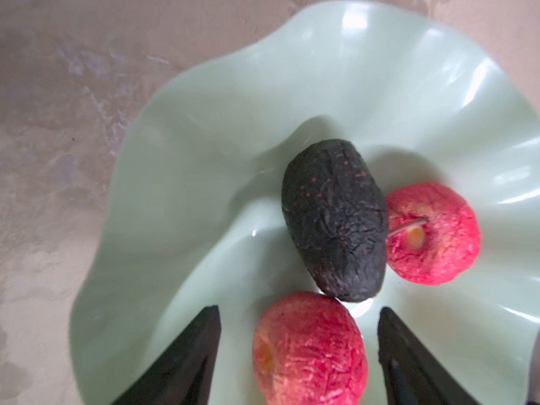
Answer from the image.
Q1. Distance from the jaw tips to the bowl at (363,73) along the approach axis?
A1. Roughly 5.3 centimetres

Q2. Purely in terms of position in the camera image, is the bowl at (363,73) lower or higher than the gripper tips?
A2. Higher

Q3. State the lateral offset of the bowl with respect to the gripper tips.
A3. Right by 3.0 centimetres

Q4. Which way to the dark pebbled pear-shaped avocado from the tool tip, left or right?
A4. Right

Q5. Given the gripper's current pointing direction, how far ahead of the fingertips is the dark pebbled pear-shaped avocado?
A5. Roughly 3.2 centimetres

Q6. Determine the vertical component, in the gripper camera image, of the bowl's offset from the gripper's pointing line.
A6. Up by 8.3 centimetres

